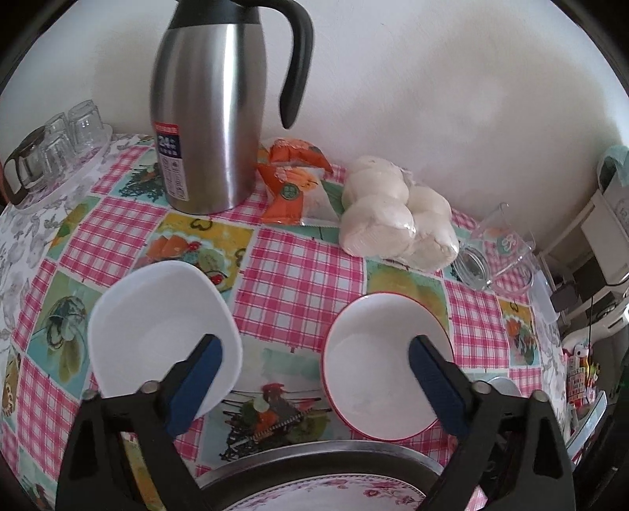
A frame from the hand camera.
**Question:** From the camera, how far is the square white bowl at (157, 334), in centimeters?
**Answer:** 17.7 cm

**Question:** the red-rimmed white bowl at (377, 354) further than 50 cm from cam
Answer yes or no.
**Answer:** no

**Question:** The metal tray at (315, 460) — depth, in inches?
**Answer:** 4.3 in

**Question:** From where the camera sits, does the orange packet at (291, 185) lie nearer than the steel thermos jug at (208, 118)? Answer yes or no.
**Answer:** no

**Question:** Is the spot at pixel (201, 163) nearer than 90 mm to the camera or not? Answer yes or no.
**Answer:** no

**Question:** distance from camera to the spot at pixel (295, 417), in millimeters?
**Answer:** 173 mm

